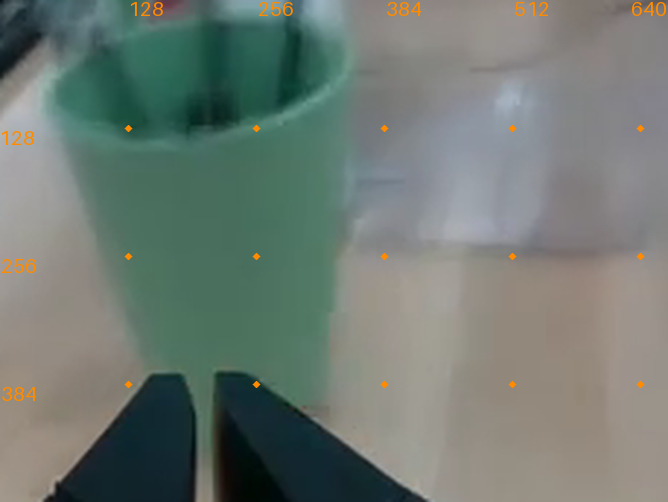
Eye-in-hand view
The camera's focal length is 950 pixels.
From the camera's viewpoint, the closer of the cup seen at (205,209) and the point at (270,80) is the cup seen at (205,209).
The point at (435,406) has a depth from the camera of 326mm.
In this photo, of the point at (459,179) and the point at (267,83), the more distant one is the point at (459,179).
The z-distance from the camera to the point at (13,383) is 342mm.
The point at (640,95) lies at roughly 498mm from the camera.
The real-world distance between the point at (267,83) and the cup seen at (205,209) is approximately 62mm.
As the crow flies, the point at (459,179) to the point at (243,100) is 169mm.
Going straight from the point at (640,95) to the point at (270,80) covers 261mm.
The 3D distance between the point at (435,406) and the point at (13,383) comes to 152mm.
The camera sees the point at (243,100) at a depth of 297mm.
